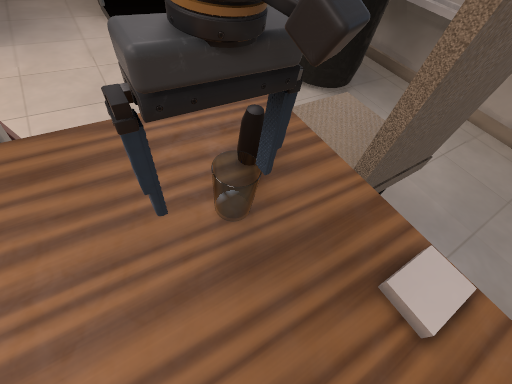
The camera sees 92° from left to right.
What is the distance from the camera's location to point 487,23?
0.409 m

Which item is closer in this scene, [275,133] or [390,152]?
[275,133]

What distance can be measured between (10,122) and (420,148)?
2.166 meters

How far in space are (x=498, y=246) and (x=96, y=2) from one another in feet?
13.775

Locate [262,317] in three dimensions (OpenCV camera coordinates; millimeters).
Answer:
(9, 168, 329)

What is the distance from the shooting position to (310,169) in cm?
51.0

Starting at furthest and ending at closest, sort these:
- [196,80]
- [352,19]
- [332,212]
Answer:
[332,212] → [196,80] → [352,19]

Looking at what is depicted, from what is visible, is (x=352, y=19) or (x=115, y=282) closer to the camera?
(x=352, y=19)

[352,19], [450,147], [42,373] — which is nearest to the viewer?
[352,19]

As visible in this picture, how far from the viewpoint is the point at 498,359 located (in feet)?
1.107

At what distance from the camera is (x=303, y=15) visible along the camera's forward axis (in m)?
0.102

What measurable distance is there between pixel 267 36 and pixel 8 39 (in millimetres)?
3026

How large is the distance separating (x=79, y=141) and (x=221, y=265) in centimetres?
36.9

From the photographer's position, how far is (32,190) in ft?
1.300

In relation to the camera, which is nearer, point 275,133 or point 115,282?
point 275,133

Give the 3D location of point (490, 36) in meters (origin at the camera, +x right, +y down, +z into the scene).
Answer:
(0.432, -0.287, 0.454)

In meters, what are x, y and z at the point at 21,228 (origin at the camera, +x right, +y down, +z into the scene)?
(-0.340, 0.053, 0.357)

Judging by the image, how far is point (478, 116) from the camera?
2185mm

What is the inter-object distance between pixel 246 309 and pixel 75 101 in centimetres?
199.4

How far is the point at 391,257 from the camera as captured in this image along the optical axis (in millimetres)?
411

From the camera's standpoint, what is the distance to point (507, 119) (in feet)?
6.926

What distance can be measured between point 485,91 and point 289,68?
2.786 ft

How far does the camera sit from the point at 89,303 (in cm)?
31.2
